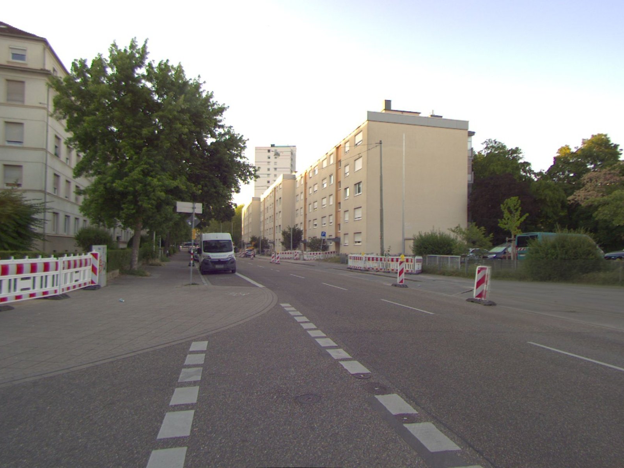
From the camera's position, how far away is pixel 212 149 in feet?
67.8

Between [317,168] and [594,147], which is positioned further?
[317,168]

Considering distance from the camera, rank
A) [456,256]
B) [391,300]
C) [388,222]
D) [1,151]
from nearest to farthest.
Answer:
[391,300] < [456,256] < [1,151] < [388,222]

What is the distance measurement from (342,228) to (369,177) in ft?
28.8

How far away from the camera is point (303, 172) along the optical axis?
70.3 metres

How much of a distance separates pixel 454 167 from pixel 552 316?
36892 millimetres

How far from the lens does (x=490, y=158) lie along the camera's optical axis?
159 feet

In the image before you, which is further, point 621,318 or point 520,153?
point 520,153

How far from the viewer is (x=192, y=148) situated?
19.8 metres

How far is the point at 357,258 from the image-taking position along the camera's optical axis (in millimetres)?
29201

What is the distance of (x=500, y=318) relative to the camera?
950 cm

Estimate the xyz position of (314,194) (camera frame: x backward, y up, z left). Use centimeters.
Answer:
(-6156, 613, -44)

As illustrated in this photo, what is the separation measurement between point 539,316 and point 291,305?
6.46m

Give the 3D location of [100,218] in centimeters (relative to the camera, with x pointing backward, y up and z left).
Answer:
(-1984, 77, 1111)

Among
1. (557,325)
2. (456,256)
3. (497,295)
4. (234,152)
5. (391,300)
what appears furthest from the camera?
(456,256)

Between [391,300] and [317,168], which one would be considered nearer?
[391,300]

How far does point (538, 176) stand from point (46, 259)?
5771 centimetres

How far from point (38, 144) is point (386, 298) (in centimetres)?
2863

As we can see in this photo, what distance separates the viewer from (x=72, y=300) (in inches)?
389

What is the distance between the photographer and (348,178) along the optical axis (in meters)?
46.7

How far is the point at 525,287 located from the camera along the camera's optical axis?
13707 mm

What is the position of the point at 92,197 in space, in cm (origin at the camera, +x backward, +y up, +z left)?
(-1755, 165, 1022)

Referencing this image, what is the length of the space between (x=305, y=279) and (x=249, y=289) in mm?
6059
